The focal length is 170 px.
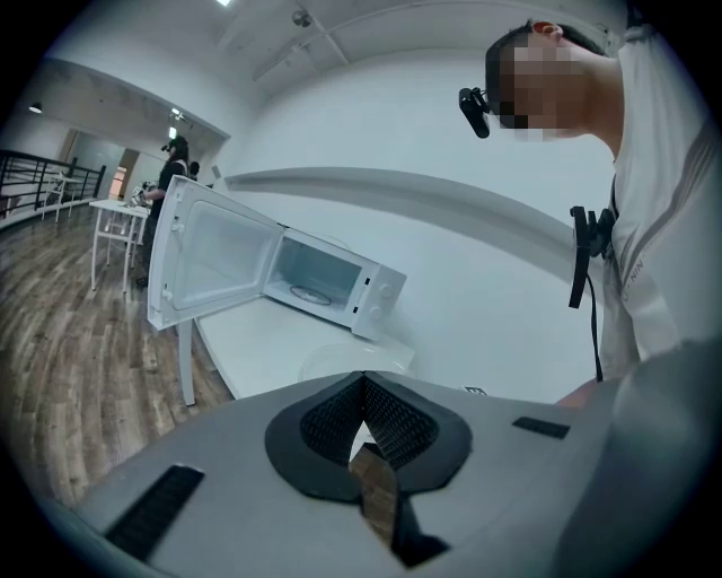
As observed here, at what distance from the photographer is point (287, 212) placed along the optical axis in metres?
1.275

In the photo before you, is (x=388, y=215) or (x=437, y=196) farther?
(x=388, y=215)

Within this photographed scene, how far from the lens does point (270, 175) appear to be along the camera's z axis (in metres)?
1.333

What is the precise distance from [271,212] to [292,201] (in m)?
0.294

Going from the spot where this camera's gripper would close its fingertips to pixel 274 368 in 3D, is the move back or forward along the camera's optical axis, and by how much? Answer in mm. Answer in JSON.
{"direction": "forward", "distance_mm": 172}

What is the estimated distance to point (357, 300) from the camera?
0.562 m

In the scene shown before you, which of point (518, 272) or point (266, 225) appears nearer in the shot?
point (266, 225)

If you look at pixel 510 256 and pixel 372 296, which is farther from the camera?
pixel 510 256

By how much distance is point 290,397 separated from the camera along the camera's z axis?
7.3cm

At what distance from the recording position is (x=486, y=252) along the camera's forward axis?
0.674 meters

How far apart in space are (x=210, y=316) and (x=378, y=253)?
783mm

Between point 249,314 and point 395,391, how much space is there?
46.6cm

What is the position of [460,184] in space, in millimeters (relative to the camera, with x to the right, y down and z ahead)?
(420, -447, 598)

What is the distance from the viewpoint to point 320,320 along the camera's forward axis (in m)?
0.580

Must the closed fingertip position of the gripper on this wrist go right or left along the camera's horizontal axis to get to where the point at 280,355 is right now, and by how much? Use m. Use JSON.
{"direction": "left", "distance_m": 0.181}

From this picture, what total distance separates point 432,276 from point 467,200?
1.331ft

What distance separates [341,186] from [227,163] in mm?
2273

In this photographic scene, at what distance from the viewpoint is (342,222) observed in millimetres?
1024

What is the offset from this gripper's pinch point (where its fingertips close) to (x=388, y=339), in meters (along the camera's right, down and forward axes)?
(0.100, 0.151, 0.567)

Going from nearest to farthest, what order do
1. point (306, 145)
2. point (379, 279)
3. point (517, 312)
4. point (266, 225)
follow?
point (266, 225)
point (379, 279)
point (517, 312)
point (306, 145)

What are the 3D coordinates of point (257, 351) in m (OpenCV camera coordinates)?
(-0.210, 0.126, 0.301)

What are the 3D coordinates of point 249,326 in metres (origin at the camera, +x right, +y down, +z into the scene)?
(-0.272, 0.091, 0.365)

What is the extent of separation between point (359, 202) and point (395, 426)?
1092 mm

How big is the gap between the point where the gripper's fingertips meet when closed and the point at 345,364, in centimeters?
32.4

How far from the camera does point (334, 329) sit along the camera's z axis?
556mm

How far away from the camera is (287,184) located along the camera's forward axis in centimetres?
132.2

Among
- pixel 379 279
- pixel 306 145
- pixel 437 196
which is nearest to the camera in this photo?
pixel 379 279
